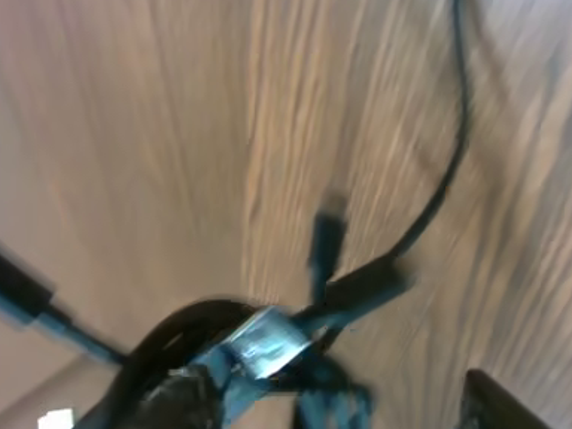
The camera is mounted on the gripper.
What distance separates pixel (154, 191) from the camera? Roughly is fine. Close to 48cm.
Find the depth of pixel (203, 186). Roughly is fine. Maybe 41cm.
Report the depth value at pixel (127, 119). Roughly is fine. 44cm from the camera.
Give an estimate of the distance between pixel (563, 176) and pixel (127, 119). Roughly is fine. Looks like 36cm.
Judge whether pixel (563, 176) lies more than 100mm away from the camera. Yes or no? yes
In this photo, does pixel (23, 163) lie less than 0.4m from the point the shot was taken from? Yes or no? no
